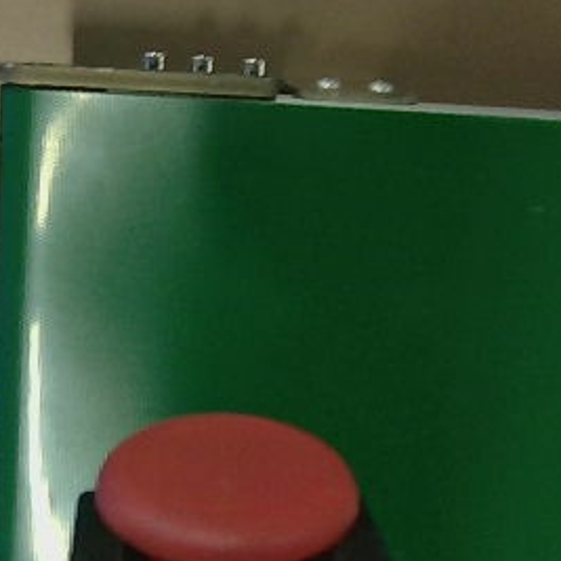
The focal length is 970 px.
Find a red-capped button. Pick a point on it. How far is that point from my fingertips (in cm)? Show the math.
Where the fingertips would meet: pixel (234, 548), depth ≈ 16.0 cm
Red-capped button: pixel (230, 494), depth ≈ 14.2 cm
Forward = object depth − fingertip depth = 14.2 − 16.0 = -1.8 cm
Right of the fingertips ≈ -0.2 cm
Down from the fingertips ≈ -1.4 cm
Total distance = √(forward² + right² + down²) = √((-1.8)² + (-0.2)² + (-1.4)²) = 2.3 cm
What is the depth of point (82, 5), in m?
0.342
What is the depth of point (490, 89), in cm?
33.7
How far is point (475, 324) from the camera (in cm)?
28.2
